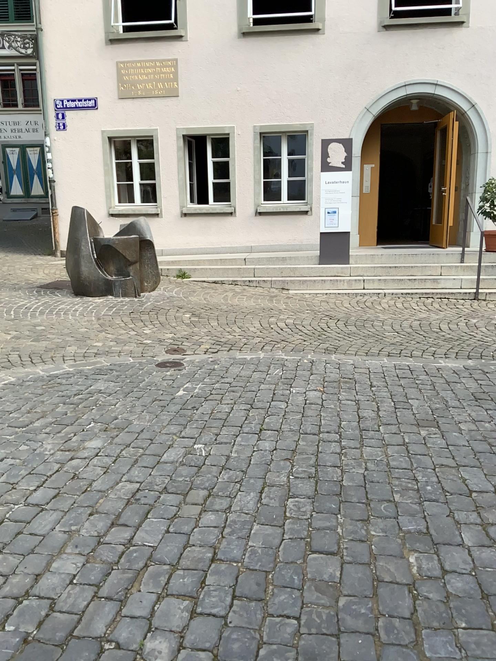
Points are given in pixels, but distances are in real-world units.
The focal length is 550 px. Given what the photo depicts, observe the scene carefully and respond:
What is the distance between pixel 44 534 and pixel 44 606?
1.49 ft

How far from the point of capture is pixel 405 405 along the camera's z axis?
12.8 feet

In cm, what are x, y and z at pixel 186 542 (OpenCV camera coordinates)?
(-26, 88, 224)

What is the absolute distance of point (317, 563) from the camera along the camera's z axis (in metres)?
2.12

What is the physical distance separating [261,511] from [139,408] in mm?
1572

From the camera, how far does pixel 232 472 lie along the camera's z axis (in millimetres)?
2848

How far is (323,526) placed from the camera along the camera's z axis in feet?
7.77

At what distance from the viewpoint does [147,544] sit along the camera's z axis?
7.30ft

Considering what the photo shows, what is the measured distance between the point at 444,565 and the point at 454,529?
286 millimetres

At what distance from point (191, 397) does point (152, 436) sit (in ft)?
2.48

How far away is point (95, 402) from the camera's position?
12.8 ft

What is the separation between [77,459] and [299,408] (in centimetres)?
154

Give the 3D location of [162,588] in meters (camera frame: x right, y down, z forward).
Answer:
(-0.31, 0.94, 1.98)

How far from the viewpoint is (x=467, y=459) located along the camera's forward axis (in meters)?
3.03

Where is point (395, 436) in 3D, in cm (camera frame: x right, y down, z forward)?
(90, 66, 336)

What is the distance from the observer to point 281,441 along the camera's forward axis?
324cm

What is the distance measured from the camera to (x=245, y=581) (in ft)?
6.62

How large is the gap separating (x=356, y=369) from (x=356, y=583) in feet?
9.35
